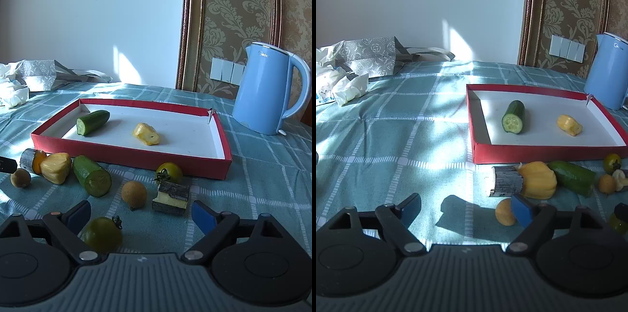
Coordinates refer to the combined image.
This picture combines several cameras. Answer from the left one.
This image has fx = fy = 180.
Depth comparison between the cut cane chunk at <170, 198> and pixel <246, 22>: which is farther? pixel <246, 22>
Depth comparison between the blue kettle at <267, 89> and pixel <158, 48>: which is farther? pixel <158, 48>
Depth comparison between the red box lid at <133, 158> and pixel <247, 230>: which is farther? the red box lid at <133, 158>
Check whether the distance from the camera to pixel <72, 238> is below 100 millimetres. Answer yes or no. yes
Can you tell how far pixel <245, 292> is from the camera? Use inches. 1.4 inches
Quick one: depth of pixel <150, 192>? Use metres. 0.222 metres
